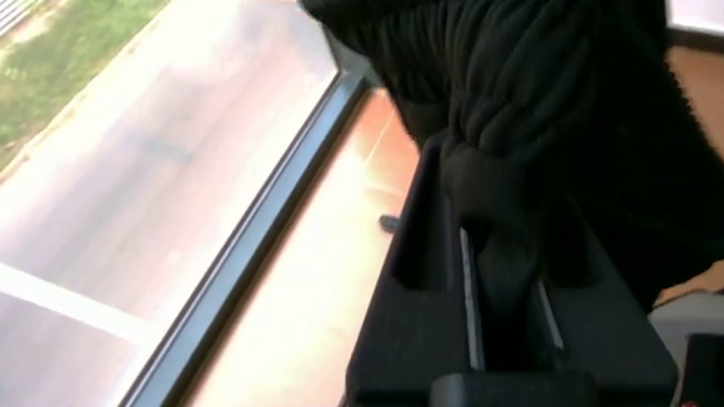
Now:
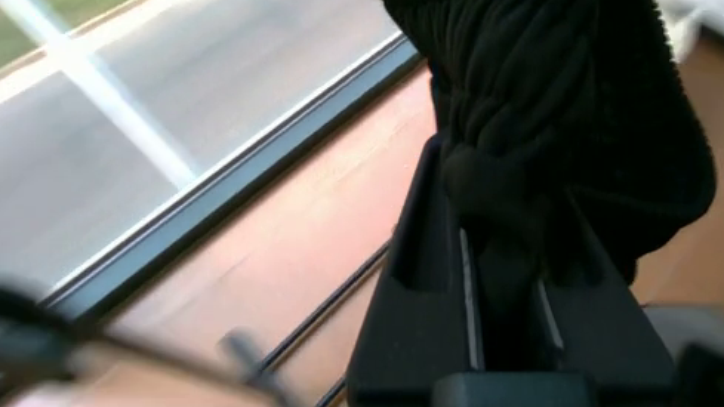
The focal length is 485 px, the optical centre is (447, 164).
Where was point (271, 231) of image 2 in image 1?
[241, 358]
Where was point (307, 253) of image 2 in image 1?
[286, 369]
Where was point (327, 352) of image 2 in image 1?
out of view
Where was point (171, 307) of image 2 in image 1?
out of view
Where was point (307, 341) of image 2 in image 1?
out of view
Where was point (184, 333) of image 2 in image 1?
out of view
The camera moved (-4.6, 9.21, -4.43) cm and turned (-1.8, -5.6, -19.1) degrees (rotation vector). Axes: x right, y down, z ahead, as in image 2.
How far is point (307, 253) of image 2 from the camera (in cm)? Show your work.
Same point in image 1: (286, 369)
Lens distortion: small
Without the rotation = (286, 369) rotated by (1.8, 5.6, 19.1) degrees = (285, 292)
Shift in y = 292 - 253 = 39 px
Pixels from centre = 292 - 164 = 128 px
Depth = (focal length * move down - pixels from centre * move ahead) / shift = (485 * 9.21 - 128 * (-4.43)) / 39 = (4466.85 - (-567.04)) / 39 = 5033.89 / 39 = 129.1 cm
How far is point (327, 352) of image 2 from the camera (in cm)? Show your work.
Same point in image 1: out of view, so can't triangulate
Depth by eye: about 115.8 cm
